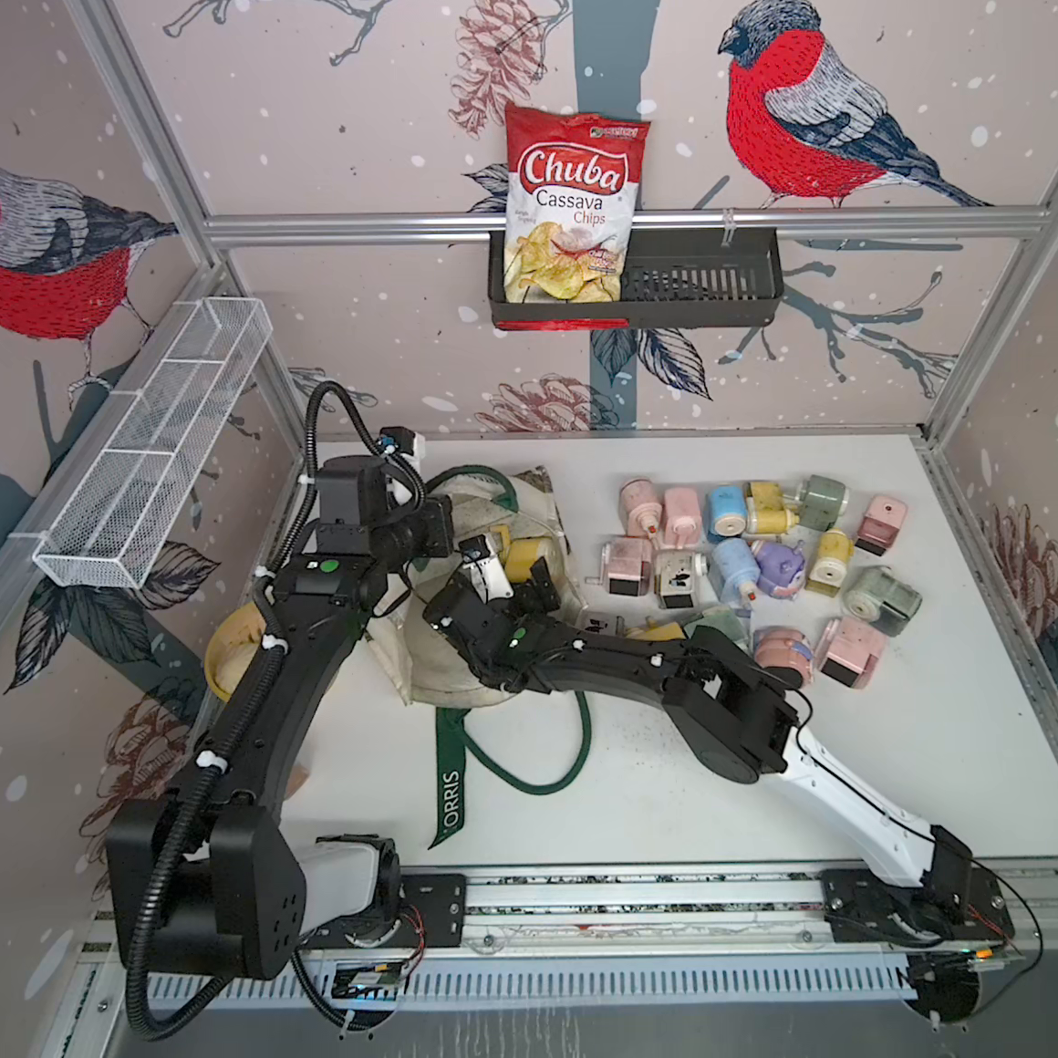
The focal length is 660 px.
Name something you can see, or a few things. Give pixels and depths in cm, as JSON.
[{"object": "pink boxy pencil sharpener", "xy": [853, 651], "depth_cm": 89.8}, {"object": "pink square pencil sharpener", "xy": [880, 522], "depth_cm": 103.4}]
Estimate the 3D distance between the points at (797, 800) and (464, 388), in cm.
86.3
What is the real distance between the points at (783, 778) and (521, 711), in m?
0.394
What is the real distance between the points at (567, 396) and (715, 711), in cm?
74.8
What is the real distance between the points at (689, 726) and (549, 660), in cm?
17.8
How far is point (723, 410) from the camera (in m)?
1.245
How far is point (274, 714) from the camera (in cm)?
46.4
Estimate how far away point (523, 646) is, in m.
0.746
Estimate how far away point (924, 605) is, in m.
0.949
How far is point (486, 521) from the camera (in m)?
1.043
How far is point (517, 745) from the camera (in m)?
0.874
